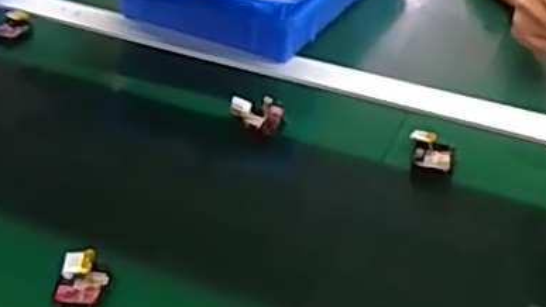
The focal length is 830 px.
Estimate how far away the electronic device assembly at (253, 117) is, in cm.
80.5
